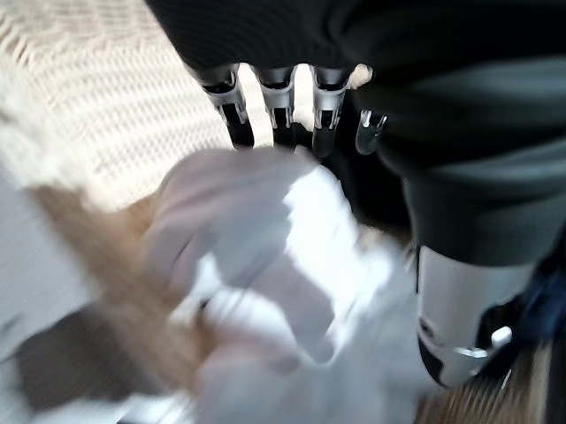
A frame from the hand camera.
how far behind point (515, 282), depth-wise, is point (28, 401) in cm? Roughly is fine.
Depth difference is 5 cm.
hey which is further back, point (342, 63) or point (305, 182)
Point (305, 182) is more distant.
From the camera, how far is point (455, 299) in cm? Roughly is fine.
Roughly 8 cm from the viewpoint.
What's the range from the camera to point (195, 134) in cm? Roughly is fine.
About 23 cm from the camera.
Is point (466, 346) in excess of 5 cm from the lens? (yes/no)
Yes.
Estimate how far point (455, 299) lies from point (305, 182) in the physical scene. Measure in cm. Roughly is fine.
The distance is about 8 cm.
